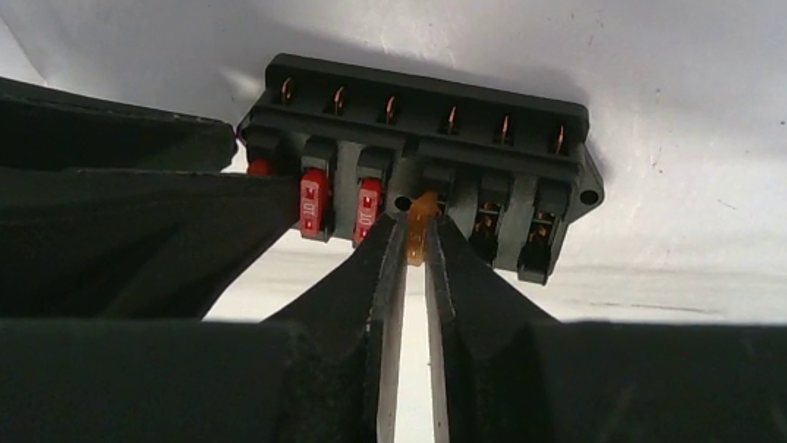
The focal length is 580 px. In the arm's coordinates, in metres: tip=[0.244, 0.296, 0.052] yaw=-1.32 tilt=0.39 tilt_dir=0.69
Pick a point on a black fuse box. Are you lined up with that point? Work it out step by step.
Black fuse box: pixel (504, 160)
Going straight down, the gripper lands at: (413, 199)
Error right in the image ≈ 0.024 m
Error up in the image ≈ 0.012 m
Image right, in the arm's axes = (cos(yaw), sin(yaw)) = (cos(-1.32), sin(-1.32)) = (0.248, -0.969)
Image up, in the arm's axes = (-sin(yaw), cos(yaw)) = (0.969, 0.248)
Move = error right × image right + error up × image up = 0.024 × (0.248, -0.969) + 0.012 × (0.969, 0.248) = (0.018, -0.020) m
Goal = tip + move = (0.244, 0.296) + (0.018, -0.020) = (0.262, 0.276) m
Distance to move = √(0.018² + (-0.020)²) = 0.027 m
Lined up (within 0.02 m)? 0.027 ≥ 0.02, so no
